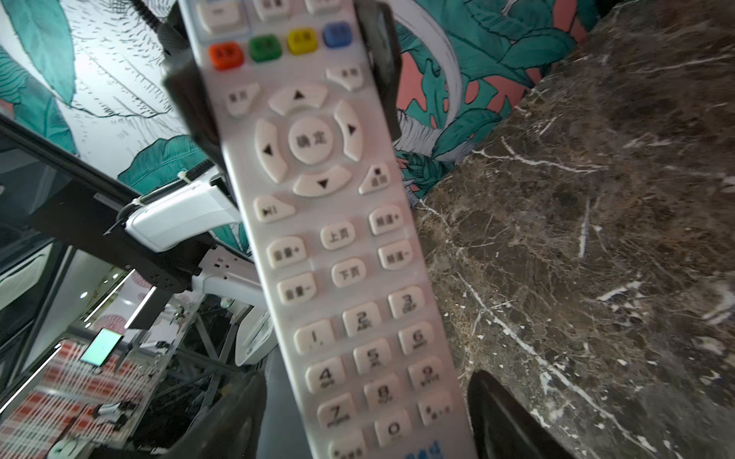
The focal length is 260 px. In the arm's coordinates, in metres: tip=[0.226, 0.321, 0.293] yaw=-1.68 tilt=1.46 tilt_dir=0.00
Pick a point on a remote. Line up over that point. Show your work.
Remote: pixel (279, 53)
Spot straight below the gripper: below the picture
Error right in the picture ≈ 0.050 m
Error up in the picture ≈ 0.039 m
Picture right, in the arm's axes = (cos(yaw), sin(yaw)) = (cos(-1.68), sin(-1.68)) = (-0.109, -0.994)
Picture up, in the arm's axes = (-sin(yaw), cos(yaw)) = (0.994, -0.109)
Move = error right × picture right + error up × picture up = 0.050 × (-0.109, -0.994) + 0.039 × (0.994, -0.109) = (0.033, -0.054) m
New position = tip + move = (0.226, 0.321) + (0.033, -0.054) = (0.259, 0.267) m
Distance to move = √(0.033² + (-0.054)²) = 0.063 m
Lined up before the move (within 0.02 m)? 0.063 ≥ 0.02, so no
